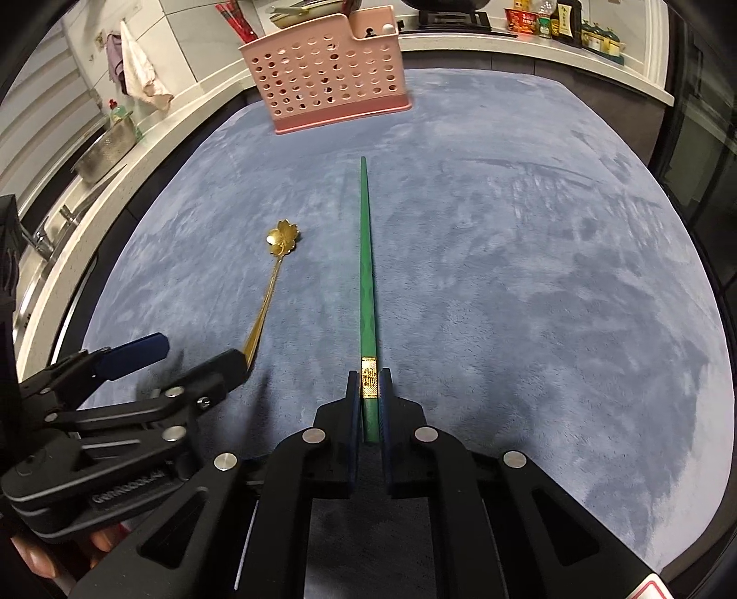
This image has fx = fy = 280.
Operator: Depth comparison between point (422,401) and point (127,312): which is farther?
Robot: point (127,312)
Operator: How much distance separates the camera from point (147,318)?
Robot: About 8.1 inches from the camera.
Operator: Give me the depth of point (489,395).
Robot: 4.9 inches or so.
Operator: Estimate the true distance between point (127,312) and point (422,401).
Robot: 11.8 inches or so.
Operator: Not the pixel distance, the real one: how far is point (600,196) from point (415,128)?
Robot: Looks like 7.7 inches.
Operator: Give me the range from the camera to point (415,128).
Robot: Roughly 10.1 inches.
